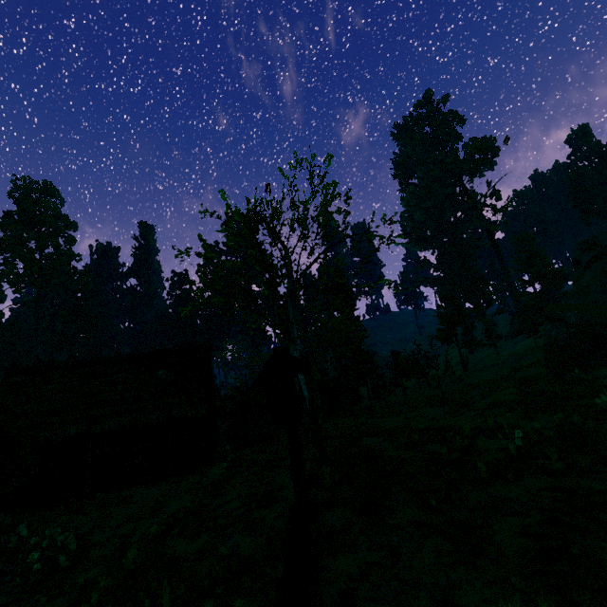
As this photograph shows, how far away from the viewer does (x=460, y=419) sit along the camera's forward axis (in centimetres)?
1491

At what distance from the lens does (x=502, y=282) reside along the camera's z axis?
7975cm

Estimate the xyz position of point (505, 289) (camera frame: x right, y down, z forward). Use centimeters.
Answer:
(5250, -358, 7906)

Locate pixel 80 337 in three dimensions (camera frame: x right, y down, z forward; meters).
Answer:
(-47.47, 7.16, 64.50)

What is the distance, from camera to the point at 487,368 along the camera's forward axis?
3756 centimetres

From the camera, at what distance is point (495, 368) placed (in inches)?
1417

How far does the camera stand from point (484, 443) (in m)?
10.0

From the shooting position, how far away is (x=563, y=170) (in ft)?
259

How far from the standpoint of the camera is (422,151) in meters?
73.2

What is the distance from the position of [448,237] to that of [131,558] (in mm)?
76664

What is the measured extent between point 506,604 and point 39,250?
261ft

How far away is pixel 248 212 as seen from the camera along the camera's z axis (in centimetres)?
1633

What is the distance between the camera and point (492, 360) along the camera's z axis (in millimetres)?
40656

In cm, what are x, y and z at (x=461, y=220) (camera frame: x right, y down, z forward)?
(4052, -2129, 7788)

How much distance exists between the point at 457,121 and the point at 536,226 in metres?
34.3

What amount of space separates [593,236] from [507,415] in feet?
112

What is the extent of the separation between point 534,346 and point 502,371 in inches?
334
